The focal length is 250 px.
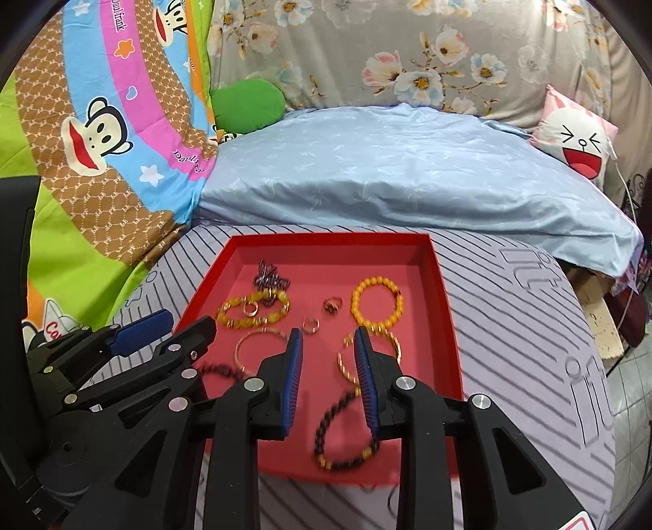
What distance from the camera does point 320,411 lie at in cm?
18.4

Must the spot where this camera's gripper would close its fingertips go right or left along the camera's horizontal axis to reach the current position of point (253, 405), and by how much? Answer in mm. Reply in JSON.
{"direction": "left", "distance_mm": 24}

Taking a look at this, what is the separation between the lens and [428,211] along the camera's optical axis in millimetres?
406

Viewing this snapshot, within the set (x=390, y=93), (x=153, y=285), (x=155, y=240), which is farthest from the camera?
(x=390, y=93)

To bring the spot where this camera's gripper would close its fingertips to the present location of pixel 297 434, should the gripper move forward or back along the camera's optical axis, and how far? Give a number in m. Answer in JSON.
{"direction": "forward", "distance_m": 0.042}

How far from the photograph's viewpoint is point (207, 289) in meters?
0.25

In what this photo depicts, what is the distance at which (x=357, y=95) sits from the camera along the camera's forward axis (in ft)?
2.99

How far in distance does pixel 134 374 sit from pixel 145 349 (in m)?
0.23

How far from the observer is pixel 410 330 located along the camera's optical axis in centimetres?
23.0

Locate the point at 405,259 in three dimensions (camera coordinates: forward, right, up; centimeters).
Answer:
(28.8, 9.2, 1.7)

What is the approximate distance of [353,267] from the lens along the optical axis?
0.30 m

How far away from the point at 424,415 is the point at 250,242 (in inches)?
11.14

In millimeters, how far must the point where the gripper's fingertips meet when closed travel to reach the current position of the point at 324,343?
108

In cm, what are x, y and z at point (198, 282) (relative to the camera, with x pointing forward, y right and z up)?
(31.8, -17.9, -1.2)

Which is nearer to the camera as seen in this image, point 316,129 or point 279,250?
point 279,250

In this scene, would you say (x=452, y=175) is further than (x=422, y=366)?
Yes

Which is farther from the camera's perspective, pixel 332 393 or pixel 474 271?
pixel 474 271

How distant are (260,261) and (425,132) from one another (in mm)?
664

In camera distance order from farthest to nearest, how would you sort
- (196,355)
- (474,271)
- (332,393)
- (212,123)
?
(212,123) → (474,271) → (332,393) → (196,355)

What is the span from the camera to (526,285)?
24.7cm

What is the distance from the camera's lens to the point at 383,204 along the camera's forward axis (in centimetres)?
41.9

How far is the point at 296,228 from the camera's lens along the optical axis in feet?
1.26

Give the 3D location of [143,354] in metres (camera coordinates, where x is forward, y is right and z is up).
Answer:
(0.234, -0.223, -0.098)

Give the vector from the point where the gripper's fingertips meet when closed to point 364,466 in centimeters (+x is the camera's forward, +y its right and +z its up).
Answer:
(1.7, 2.6, -10.6)

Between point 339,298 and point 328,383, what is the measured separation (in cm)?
9.5

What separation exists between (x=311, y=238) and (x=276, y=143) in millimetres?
524

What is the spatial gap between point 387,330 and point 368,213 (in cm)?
25.9
